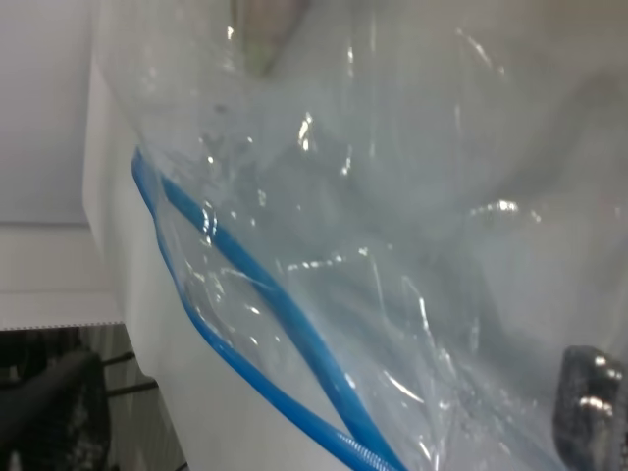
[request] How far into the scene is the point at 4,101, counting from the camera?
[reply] 0.713 m.
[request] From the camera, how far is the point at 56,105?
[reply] 0.730 m.
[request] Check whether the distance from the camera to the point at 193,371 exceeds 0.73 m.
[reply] Nope.
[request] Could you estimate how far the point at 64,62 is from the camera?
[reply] 0.695 m.
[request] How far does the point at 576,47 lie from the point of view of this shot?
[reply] 0.150 m.
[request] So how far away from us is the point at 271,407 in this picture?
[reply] 0.296 m.
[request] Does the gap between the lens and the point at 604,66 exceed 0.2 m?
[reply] Nope.
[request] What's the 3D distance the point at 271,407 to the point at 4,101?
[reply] 0.594 m.
